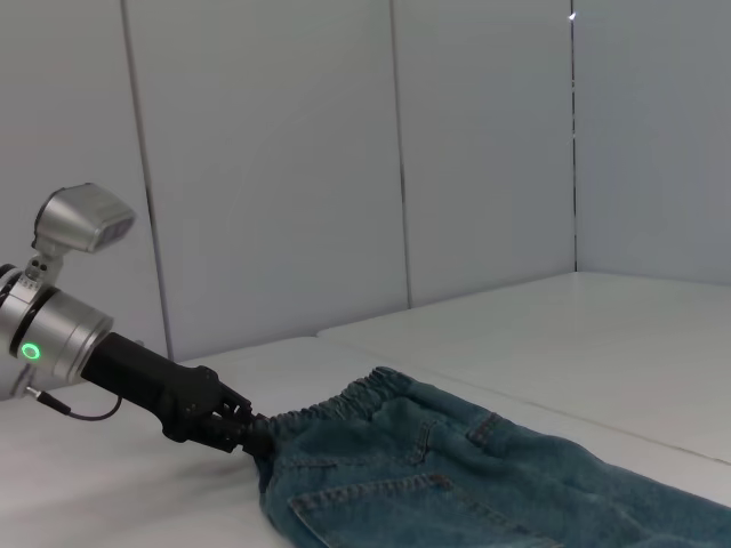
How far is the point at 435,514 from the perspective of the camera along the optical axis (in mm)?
443

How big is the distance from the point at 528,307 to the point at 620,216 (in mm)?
283

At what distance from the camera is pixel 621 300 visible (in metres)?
1.034

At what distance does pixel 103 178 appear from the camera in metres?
0.794

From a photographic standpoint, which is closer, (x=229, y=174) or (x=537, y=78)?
(x=229, y=174)

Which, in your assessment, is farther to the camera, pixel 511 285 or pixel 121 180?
pixel 511 285

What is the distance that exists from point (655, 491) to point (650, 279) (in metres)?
0.797

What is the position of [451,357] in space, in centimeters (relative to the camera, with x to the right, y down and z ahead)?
(9.2, 9.4, 80.0)

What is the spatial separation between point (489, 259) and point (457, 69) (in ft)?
1.013

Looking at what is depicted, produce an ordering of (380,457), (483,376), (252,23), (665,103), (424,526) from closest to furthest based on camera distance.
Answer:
(424,526) → (380,457) → (483,376) → (252,23) → (665,103)

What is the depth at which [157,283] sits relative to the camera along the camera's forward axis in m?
0.843

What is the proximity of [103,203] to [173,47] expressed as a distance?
384 mm

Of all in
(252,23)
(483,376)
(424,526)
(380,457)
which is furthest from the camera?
(252,23)

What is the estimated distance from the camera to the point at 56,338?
48.6 cm

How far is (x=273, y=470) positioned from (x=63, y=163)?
464mm

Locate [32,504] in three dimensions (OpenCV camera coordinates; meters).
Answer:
(-0.247, 0.166, 0.507)

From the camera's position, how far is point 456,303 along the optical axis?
1.095m

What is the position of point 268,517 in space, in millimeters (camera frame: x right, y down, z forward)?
(-68, 158, 455)

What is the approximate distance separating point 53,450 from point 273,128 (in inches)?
18.75

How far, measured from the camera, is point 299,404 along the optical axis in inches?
26.66

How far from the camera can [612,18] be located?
44.79 inches

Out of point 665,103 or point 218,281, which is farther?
point 665,103

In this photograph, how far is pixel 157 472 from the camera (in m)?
0.546
